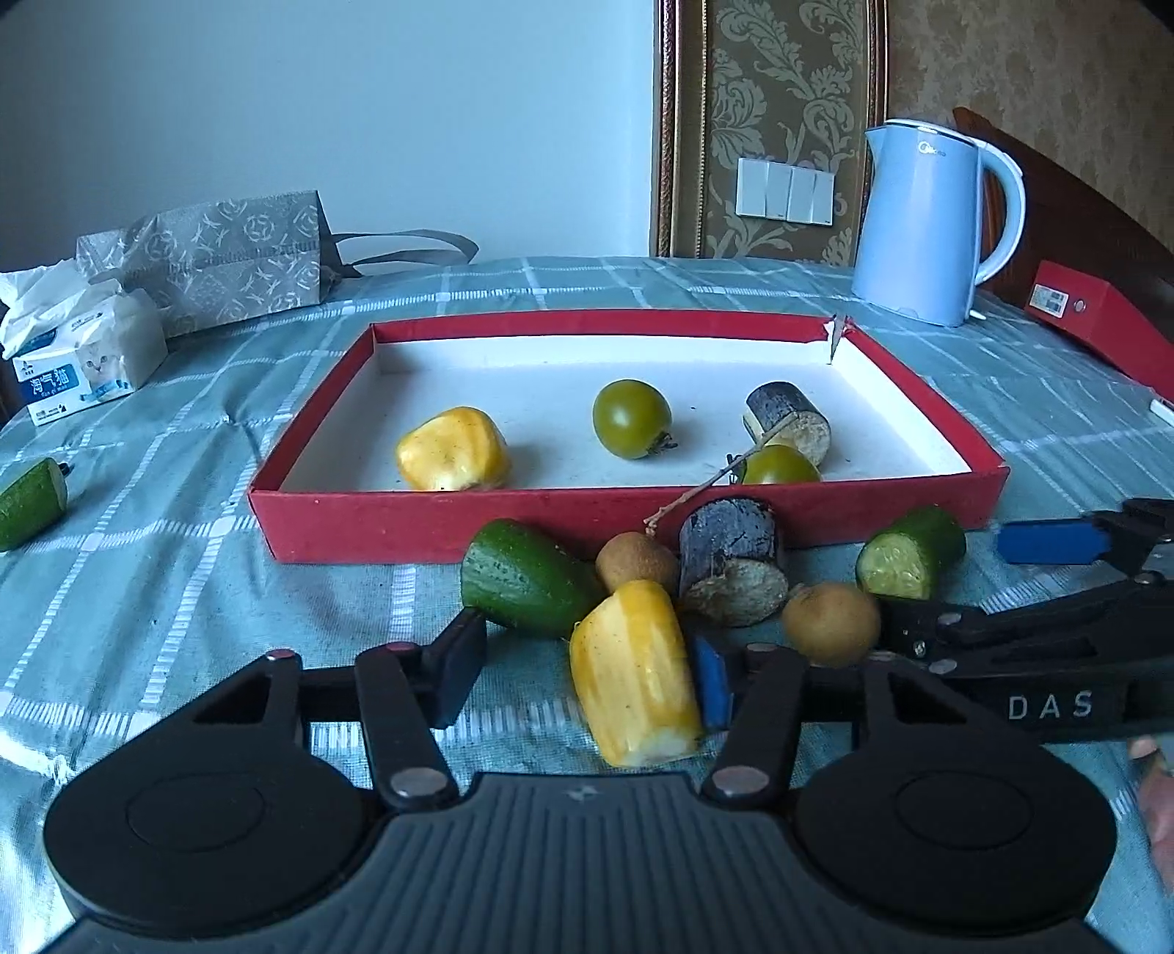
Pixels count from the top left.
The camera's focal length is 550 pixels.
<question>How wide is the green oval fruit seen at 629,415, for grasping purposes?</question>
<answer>roughly 3.5 centimetres</answer>
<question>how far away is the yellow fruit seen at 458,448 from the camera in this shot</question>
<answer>Depth: 21.3 centimetres.</answer>
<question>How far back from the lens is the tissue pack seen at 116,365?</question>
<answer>31.6 centimetres.</answer>
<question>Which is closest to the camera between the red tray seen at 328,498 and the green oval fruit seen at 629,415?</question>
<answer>The closer one is the red tray.</answer>
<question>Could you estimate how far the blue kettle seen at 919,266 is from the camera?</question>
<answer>About 49.1 centimetres from the camera.</answer>
